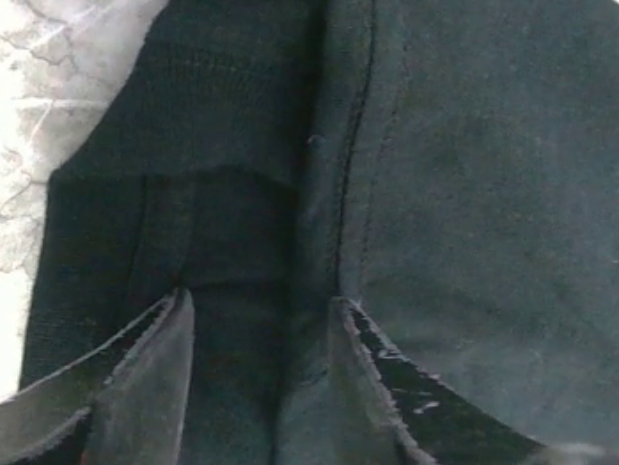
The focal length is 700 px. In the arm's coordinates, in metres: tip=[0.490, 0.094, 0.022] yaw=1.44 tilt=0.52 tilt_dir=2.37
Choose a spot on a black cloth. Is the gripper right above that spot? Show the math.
Black cloth: at (380, 107)
Going straight down, the gripper lands at: (253, 303)
Error right in the picture: about 0.022 m
Error up in the picture: about 0.044 m
Picture right, in the arm's axes = (cos(yaw), sin(yaw)) = (cos(1.44), sin(1.44)) = (0.130, 0.991)
Picture up, in the arm's axes = (-sin(yaw), cos(yaw)) = (-0.991, 0.130)
Move = error right * picture right + error up * picture up = 0.022 * (0.130, 0.991) + 0.044 * (-0.991, 0.130) = (-0.041, 0.028) m
Target = tip + move = (0.490, 0.094) + (-0.041, 0.028) = (0.449, 0.122) m
Distance to move = sqrt((-0.041)^2 + 0.028^2) = 0.050 m
Lined up (within 0.02 m)? 0.050 >= 0.02, so no
